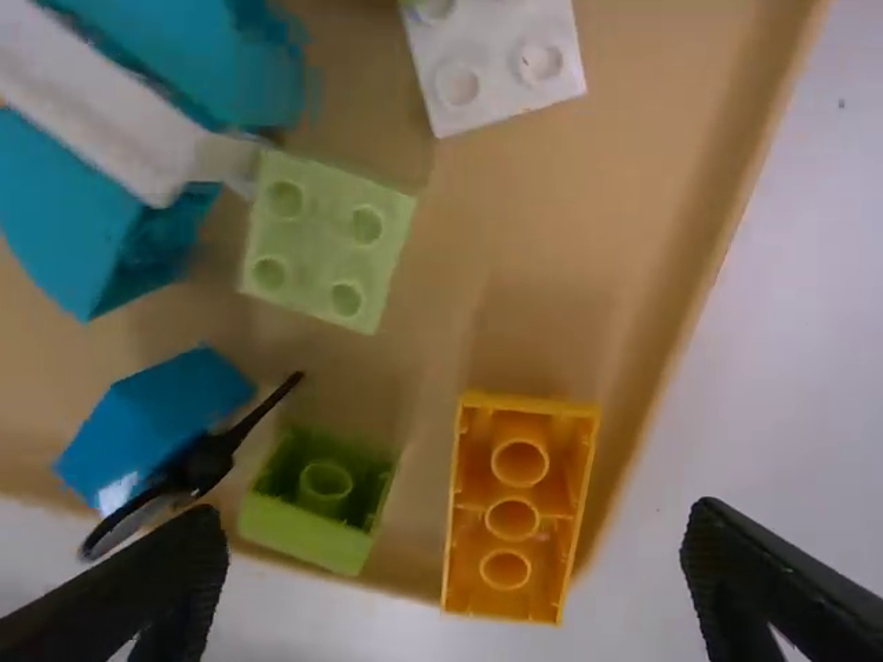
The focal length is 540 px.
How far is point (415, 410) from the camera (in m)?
0.144
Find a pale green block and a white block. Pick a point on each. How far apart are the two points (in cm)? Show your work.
Pale green block: pixel (327, 242), depth ≈ 10.8 cm
White block: pixel (495, 62), depth ≈ 10.5 cm
Offset across the image ≈ 4.8 cm
Depth offset = 10.8 - 10.5 = 0.3 cm
Total distance = sqrt(offset across the image^2 + depth offset^2) = sqrt(4.8^2 + 0.3^2) = 4.8 cm
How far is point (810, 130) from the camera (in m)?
0.114
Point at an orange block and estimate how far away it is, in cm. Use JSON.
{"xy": [513, 515], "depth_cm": 13.1}
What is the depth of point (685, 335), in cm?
12.2
